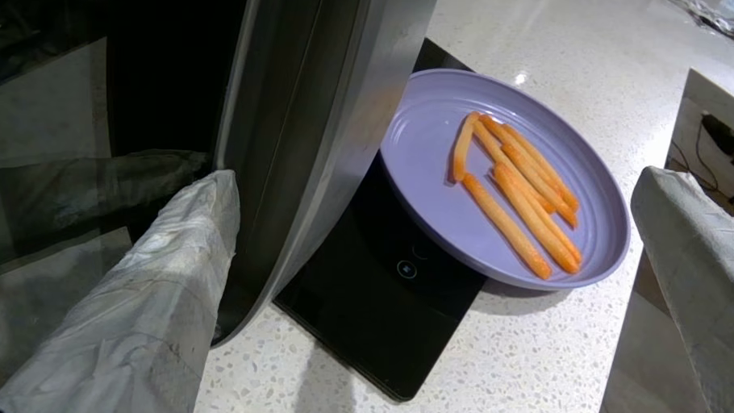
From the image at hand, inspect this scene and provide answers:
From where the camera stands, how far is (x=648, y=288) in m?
1.59

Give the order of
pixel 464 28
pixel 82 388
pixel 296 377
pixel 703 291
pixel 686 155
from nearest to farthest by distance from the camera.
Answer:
pixel 82 388 → pixel 703 291 → pixel 296 377 → pixel 464 28 → pixel 686 155

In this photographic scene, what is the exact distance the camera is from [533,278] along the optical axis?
1.068 ft

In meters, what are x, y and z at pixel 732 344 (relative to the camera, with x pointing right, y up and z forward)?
(0.059, -0.022, 0.080)

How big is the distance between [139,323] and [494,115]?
38.6 centimetres

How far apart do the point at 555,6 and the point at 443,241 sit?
504mm

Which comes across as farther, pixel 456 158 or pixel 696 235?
pixel 456 158

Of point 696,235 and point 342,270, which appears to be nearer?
point 696,235

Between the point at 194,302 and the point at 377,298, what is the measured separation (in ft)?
0.67

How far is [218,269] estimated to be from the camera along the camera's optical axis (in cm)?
10.3

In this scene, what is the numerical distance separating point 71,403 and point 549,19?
67.8 centimetres

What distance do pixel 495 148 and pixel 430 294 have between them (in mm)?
143

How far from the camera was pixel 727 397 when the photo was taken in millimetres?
80

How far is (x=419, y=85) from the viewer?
15.35 inches

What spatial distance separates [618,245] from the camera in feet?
1.16

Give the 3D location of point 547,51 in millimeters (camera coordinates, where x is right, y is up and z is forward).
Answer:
(203, 174, 581)

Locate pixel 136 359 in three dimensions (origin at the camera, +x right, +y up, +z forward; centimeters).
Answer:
(-3.1, -2.1, 7.2)

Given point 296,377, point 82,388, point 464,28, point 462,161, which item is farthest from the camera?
point 464,28

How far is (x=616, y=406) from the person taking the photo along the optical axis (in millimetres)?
1277

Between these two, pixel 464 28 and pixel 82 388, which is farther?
pixel 464 28

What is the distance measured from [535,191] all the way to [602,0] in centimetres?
51.3

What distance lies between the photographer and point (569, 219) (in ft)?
1.22

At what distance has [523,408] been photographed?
0.920 ft
